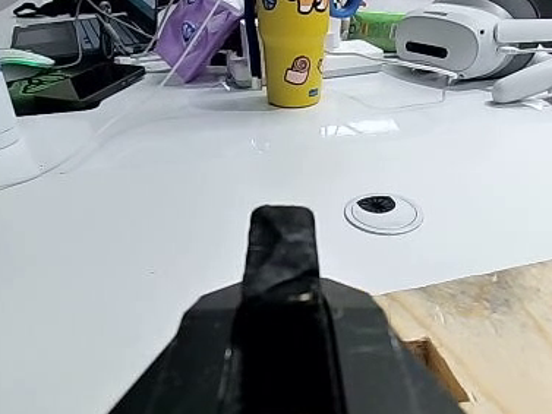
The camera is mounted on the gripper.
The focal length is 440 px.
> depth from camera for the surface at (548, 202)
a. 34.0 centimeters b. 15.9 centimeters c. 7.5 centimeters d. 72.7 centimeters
a
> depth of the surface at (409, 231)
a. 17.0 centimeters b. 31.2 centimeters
b
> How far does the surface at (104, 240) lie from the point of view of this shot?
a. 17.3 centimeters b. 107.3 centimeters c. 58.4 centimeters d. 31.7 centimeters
d
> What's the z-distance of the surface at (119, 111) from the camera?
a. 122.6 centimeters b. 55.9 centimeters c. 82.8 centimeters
b
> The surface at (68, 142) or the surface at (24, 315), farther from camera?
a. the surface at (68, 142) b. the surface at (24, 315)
a
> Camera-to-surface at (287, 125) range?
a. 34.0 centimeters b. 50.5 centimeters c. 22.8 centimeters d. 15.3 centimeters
b
